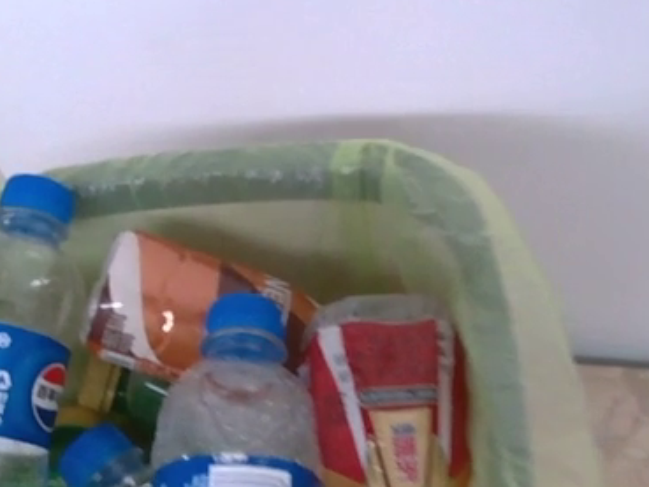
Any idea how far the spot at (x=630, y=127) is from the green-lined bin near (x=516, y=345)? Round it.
Roughly 25 centimetres in a straight line.
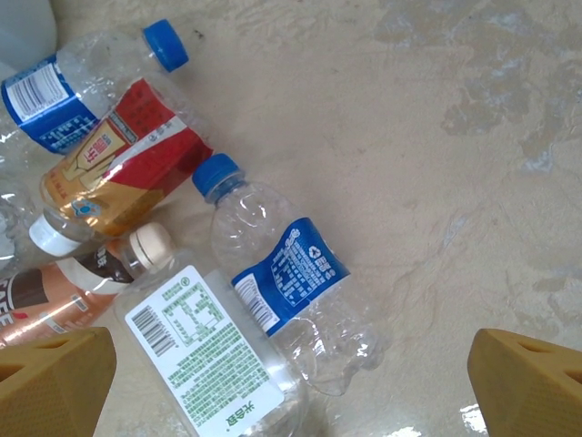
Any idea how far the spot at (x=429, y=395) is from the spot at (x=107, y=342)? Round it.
Roughly 20 centimetres in a straight line.
